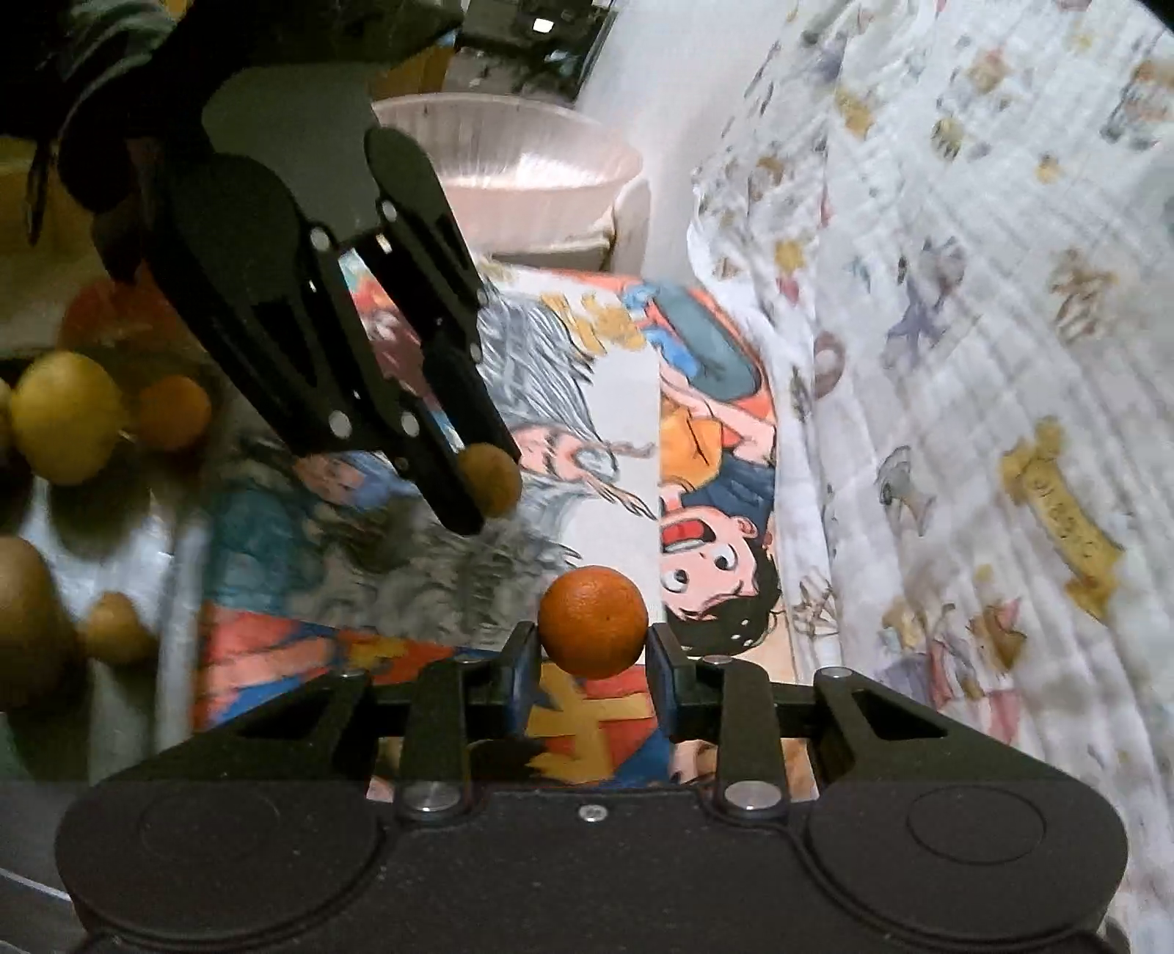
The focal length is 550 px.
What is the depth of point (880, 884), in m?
0.04
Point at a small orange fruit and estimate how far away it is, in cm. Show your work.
Location: (593, 617)
Edges: (593, 566), (593, 679)
Apparent size = 679 − 566 = 113 px
Real size ≈ 3.2 cm
Depth = focal length × real size / apparent size = 550 × 3.2 / 113 = 15.6 cm
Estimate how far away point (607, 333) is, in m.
0.33
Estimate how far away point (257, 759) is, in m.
0.06
